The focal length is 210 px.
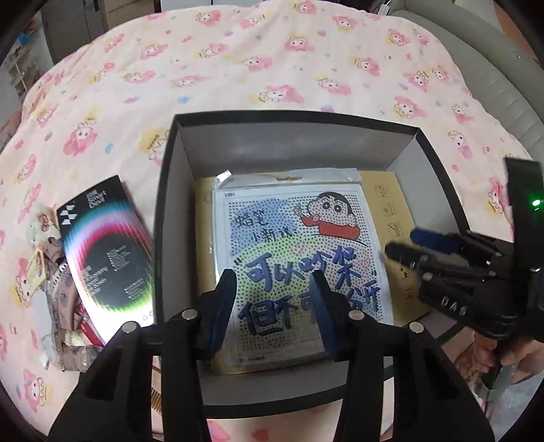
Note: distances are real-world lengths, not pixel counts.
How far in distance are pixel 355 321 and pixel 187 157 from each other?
20.6cm

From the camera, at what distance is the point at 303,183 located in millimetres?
220

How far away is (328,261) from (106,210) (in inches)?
9.68

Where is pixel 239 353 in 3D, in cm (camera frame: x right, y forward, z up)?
(-2.6, 15.1, -11.2)

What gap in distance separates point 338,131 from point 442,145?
32.4 cm

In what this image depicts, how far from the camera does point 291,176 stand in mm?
222

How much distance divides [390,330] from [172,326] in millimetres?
90

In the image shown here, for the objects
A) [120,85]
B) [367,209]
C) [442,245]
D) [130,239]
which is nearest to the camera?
[442,245]

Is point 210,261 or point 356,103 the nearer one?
point 210,261

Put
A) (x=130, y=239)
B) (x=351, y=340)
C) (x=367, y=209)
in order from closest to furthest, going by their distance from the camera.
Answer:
(x=351, y=340), (x=130, y=239), (x=367, y=209)

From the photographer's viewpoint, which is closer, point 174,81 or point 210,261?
point 210,261

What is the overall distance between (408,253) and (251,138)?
0.185 meters

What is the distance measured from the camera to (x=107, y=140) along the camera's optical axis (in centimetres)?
23.7

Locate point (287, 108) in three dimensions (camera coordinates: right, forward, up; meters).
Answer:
(0.029, 0.317, 0.193)

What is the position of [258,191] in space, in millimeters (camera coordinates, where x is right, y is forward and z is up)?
(-13, 210, 31)

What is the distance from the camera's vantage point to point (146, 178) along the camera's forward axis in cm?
23.1

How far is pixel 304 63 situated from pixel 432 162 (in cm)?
39.8

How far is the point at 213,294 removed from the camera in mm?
94

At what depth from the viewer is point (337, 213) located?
0.688ft

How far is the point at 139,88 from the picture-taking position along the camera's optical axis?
29.6 cm

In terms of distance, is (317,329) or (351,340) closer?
(351,340)

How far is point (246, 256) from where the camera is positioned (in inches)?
7.20

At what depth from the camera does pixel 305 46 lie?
42.1cm
